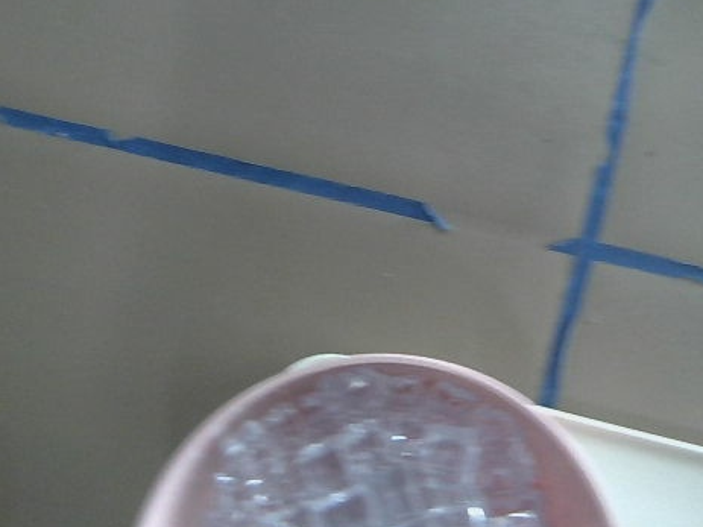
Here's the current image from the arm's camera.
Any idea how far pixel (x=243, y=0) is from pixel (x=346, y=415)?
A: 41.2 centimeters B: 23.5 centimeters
B: 23.5 centimeters
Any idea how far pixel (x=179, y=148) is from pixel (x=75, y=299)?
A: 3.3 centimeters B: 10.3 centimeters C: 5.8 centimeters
B: 10.3 centimeters
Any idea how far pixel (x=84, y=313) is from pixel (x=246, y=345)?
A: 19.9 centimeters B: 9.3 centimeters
B: 9.3 centimeters
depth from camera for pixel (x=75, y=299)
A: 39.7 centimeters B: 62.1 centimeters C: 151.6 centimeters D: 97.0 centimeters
A: 39.7 centimeters
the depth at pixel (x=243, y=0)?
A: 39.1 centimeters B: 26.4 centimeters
A: 39.1 centimeters
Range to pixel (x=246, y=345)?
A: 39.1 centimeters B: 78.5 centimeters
A: 39.1 centimeters
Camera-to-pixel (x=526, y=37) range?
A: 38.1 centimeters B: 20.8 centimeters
A: 38.1 centimeters
